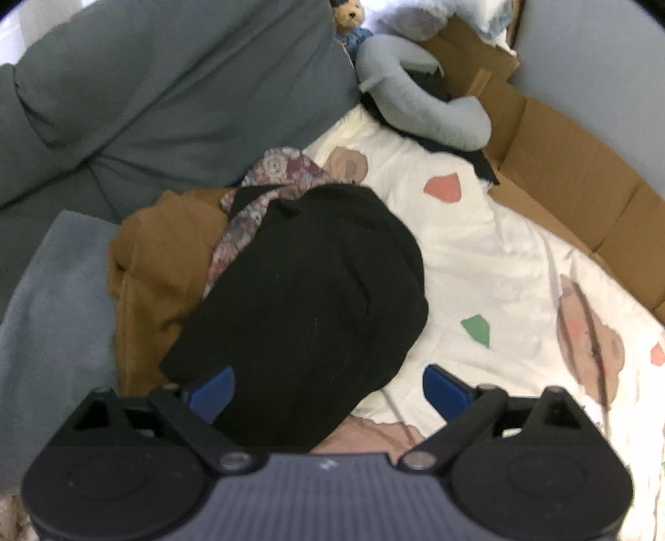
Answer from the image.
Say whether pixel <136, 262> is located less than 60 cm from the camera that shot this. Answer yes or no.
Yes.

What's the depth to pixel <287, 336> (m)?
About 0.295 m.

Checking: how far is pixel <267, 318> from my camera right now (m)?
About 0.290 m.

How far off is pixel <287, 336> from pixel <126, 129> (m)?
About 0.336 m.

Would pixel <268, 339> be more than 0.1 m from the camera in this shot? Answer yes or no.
Yes.

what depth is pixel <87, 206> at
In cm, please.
About 31.1 cm.

